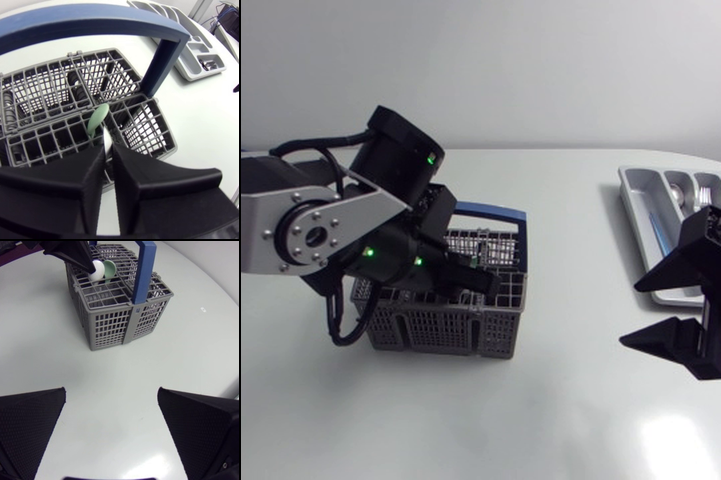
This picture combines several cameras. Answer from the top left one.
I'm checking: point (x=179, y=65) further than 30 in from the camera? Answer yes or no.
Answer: no
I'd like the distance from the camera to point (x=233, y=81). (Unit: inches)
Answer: Point (x=233, y=81) sits about 19 in away.
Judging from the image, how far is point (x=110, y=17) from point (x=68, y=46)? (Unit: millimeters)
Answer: That's roughly 326 mm.
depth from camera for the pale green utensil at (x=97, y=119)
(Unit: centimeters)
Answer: The depth is 12 cm.
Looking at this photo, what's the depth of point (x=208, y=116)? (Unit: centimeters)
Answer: It's roughly 35 cm from the lens.
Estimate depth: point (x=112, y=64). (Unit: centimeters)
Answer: It's about 18 cm away.
